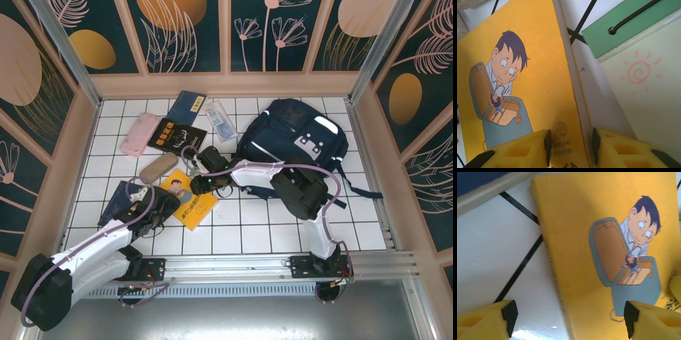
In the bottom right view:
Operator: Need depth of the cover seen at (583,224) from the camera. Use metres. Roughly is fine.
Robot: Around 0.10 m
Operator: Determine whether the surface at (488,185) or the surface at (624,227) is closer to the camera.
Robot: The surface at (488,185)
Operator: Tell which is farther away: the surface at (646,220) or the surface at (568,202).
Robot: The surface at (646,220)
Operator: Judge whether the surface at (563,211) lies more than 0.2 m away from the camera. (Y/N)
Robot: N
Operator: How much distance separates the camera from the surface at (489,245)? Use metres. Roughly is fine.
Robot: Around 0.08 m
